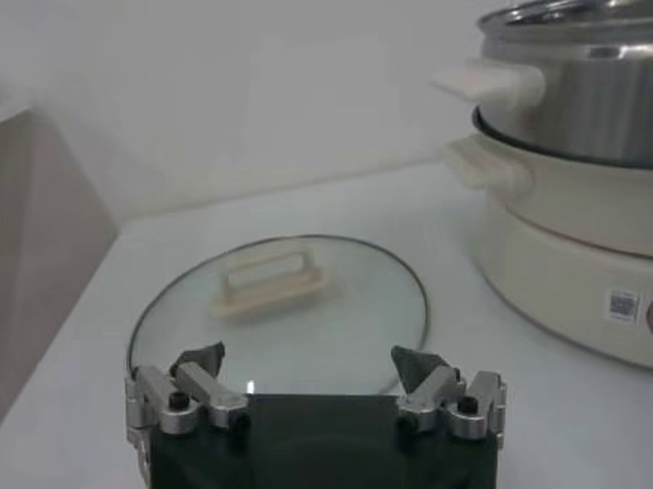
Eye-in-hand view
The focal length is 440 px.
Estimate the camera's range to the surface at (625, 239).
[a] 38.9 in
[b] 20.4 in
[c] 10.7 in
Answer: c
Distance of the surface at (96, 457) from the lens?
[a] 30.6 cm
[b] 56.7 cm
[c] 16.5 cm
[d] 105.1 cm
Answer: a
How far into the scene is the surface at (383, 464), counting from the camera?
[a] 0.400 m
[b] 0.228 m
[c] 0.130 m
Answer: c
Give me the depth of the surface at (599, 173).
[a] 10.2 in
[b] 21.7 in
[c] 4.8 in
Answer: a
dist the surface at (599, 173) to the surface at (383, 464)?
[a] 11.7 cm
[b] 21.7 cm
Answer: b
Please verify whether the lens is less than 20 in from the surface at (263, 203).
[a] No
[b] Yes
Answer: a
